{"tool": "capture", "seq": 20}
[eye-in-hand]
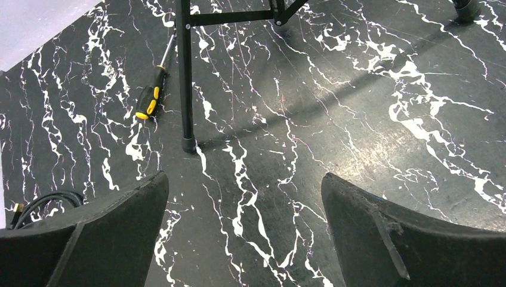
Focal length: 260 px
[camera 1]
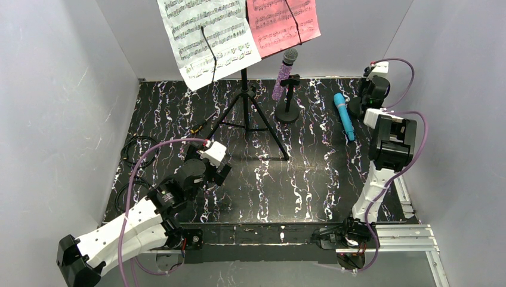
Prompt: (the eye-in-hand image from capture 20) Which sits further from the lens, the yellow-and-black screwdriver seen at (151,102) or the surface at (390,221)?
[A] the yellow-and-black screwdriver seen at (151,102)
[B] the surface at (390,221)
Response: A

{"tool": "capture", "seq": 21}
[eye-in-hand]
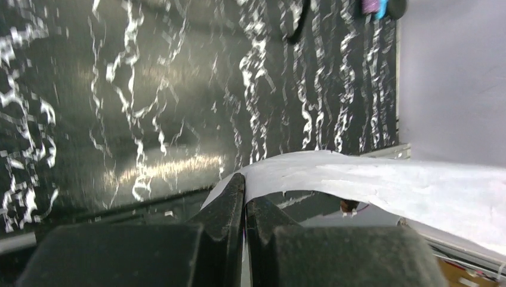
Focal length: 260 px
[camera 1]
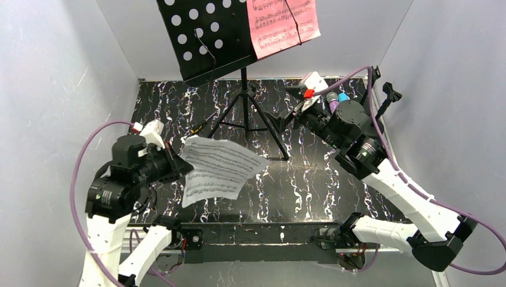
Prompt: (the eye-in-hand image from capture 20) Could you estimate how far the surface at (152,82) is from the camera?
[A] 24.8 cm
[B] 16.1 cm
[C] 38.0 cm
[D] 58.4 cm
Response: C

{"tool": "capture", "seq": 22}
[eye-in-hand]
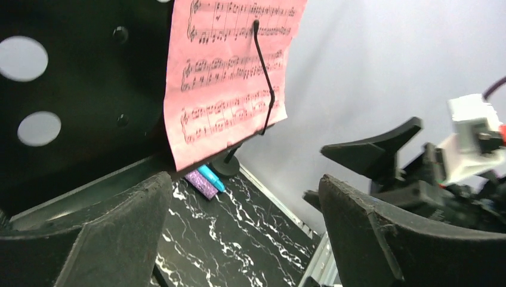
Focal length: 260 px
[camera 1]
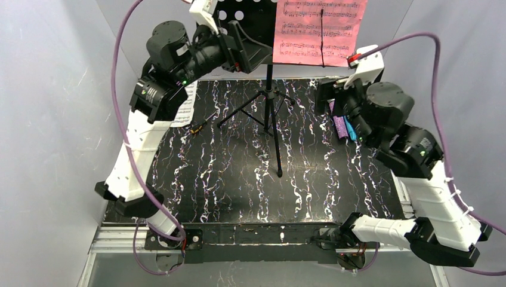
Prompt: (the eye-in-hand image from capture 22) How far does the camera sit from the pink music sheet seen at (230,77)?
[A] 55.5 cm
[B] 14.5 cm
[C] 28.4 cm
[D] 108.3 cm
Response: C

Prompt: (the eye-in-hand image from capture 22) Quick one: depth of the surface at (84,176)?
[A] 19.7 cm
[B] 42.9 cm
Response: A

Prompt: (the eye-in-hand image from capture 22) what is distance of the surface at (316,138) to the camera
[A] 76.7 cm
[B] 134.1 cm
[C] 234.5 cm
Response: A

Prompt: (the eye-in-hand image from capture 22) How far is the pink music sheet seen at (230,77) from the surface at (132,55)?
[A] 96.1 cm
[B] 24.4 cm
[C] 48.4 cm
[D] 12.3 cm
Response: D

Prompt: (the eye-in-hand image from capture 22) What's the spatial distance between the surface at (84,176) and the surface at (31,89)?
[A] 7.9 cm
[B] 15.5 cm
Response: A

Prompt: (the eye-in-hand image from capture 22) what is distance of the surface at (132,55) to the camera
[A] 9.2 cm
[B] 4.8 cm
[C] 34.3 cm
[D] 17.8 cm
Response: D

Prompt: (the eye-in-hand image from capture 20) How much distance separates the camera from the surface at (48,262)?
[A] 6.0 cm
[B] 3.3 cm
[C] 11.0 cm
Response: A

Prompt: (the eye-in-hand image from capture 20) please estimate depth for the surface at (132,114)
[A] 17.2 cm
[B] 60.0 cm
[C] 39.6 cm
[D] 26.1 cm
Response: C

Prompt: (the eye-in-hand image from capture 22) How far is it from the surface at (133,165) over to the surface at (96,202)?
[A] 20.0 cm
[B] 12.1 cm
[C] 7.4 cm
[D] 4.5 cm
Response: D

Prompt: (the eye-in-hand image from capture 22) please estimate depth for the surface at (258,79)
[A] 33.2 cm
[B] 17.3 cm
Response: A

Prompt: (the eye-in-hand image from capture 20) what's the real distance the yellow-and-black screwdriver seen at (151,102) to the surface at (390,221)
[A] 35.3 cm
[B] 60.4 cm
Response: A

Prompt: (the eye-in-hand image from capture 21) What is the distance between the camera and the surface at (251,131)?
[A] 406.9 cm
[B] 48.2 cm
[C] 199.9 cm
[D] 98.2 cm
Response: B

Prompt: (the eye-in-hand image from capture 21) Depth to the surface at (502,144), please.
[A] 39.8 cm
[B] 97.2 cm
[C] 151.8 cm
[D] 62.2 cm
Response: D

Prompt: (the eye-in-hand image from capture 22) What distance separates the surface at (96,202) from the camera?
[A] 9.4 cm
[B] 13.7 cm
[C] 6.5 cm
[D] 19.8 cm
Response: D

